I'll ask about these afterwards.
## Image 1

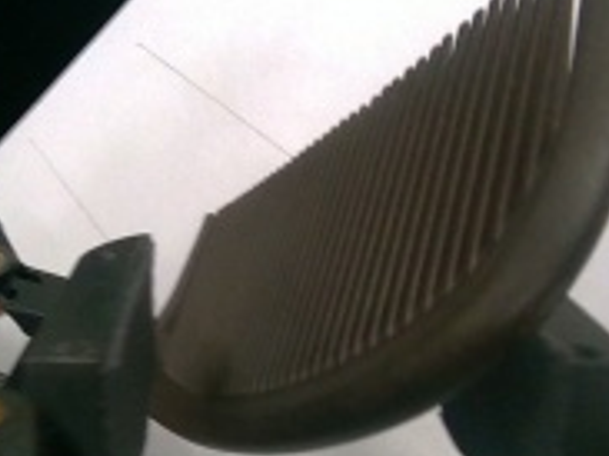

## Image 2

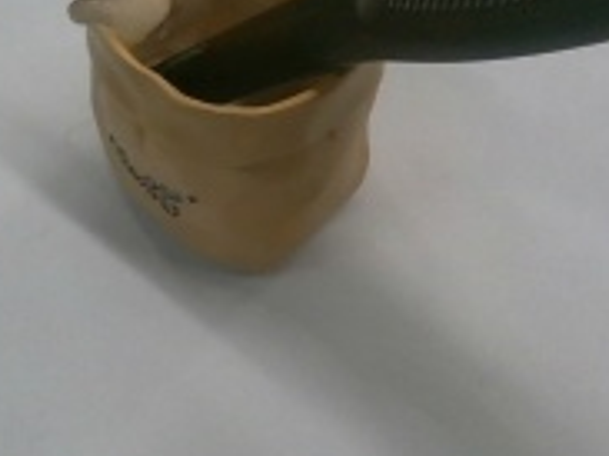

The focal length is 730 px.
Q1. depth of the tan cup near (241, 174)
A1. about 17.5 cm

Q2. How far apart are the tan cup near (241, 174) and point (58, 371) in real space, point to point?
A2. about 8.5 cm

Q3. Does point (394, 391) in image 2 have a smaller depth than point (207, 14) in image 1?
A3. yes

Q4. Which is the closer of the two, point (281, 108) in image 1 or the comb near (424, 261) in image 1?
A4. the comb near (424, 261) in image 1

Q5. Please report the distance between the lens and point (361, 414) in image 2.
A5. about 20.3 cm

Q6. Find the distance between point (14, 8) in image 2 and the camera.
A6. about 28.2 cm

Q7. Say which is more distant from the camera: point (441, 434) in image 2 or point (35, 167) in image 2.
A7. point (35, 167) in image 2

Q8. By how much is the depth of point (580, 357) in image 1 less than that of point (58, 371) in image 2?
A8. 13.2 cm

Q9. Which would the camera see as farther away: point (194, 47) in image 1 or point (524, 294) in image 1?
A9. point (194, 47) in image 1

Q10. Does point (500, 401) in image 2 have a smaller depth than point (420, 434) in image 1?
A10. yes

